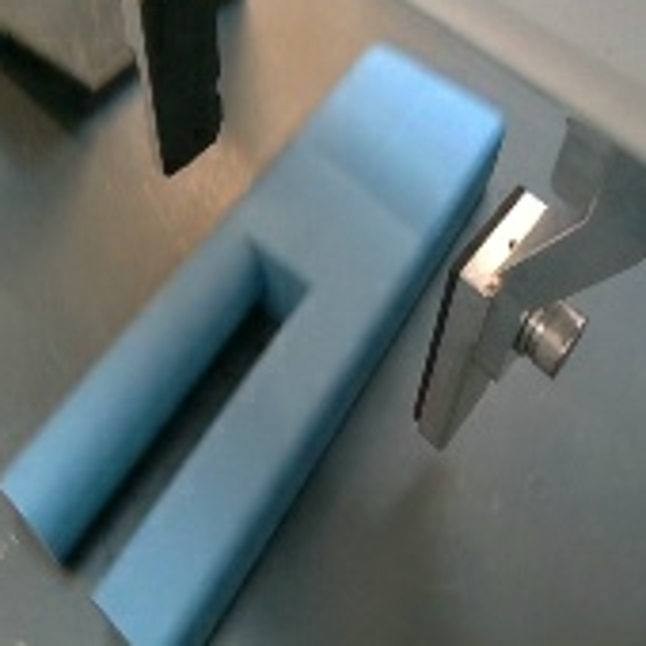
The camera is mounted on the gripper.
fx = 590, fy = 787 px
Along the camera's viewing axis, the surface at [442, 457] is 15.3 cm out.
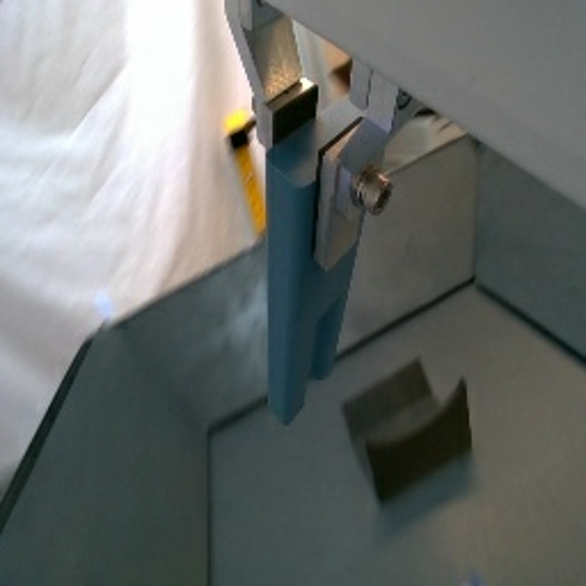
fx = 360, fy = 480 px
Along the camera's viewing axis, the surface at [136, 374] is 59.0 cm out.
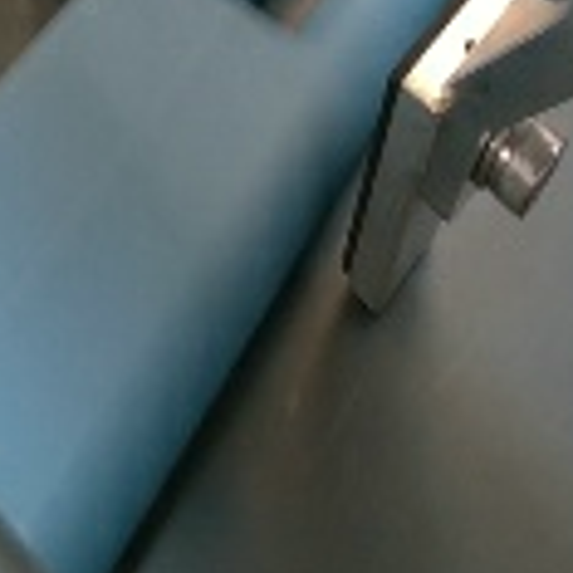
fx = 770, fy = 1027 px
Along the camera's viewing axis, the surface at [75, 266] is 11.0 cm out.
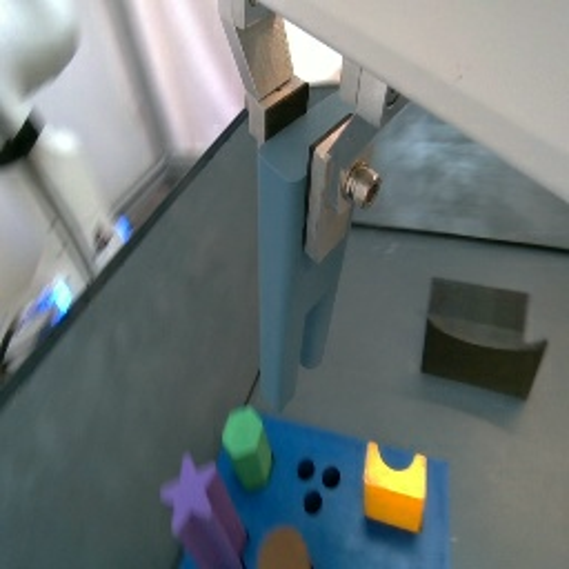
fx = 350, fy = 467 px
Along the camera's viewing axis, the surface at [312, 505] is 35.1 cm out.
